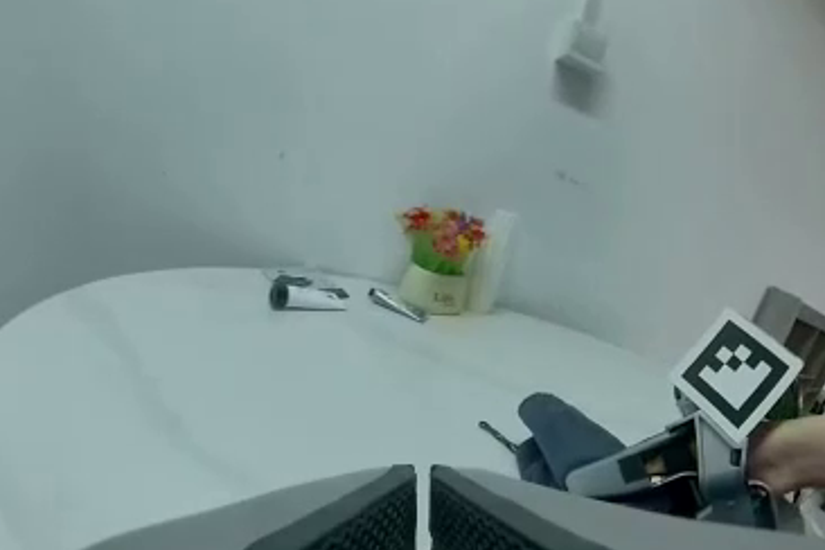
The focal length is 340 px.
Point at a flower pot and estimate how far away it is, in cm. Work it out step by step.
Pixel: (427, 291)
Endpoints: (399, 284), (465, 298)
Size in pixels = √((465 - 399)² + (298 - 284)²) = 67 px
True size ≈ 12.9 cm
Depth = focal length · true size / size in pixels = 340 · 12.9 / 67 = 65.5 cm
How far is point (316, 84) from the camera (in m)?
0.563
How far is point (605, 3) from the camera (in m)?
0.538
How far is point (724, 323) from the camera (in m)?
0.181
